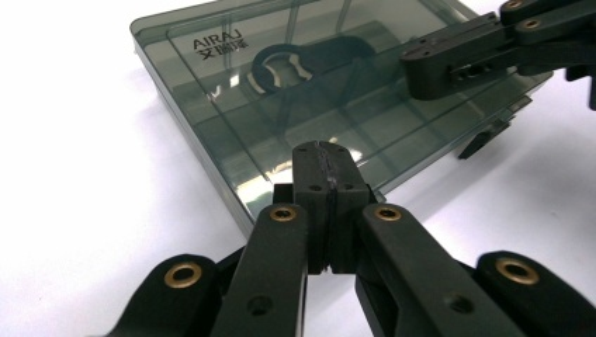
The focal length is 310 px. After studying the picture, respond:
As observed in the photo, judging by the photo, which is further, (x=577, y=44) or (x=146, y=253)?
(x=146, y=253)

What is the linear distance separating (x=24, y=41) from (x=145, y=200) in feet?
0.449

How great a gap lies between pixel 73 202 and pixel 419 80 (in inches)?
6.79

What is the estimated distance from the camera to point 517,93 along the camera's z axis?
187 mm

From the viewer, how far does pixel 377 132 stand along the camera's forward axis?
0.190m

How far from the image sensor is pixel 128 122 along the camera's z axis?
6.77 inches

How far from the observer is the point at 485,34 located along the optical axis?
0.123 m

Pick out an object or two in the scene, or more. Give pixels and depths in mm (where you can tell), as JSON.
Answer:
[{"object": "brand lettering", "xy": [218, 47]}, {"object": "small dark latch", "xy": [485, 141], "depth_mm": 180}]

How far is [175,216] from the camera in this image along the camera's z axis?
150 millimetres

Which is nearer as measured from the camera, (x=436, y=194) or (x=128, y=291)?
(x=128, y=291)

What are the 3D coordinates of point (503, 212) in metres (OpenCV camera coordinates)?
(0.126, 0.027, 0.185)

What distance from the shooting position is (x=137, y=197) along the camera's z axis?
0.152 metres

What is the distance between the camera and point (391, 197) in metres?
0.177

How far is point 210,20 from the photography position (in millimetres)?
167

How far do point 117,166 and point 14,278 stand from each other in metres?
0.062

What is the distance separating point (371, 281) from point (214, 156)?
78mm

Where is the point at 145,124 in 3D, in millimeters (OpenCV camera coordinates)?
(-87, -25, 173)

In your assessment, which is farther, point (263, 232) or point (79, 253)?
point (79, 253)
